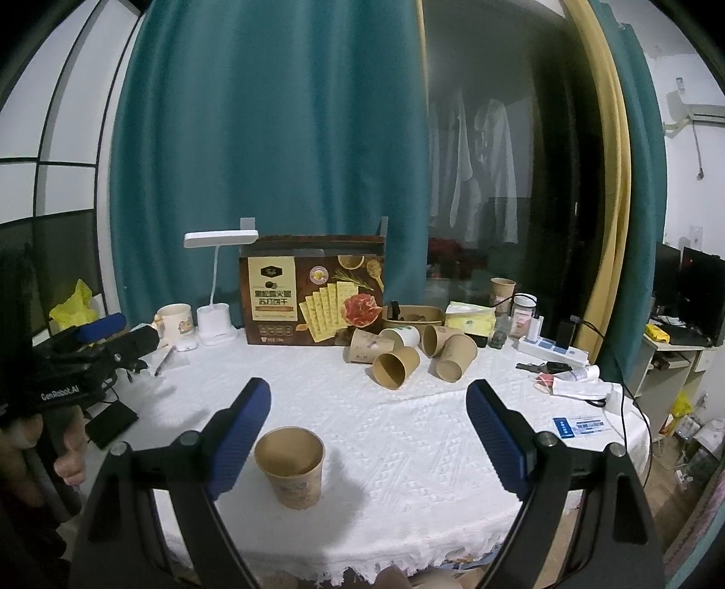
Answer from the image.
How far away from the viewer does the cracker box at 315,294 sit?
23.9 inches

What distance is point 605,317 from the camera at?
30.0 inches

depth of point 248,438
3.3 inches

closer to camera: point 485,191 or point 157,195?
point 157,195

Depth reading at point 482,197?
48.8 inches

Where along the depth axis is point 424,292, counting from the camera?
29.7 inches

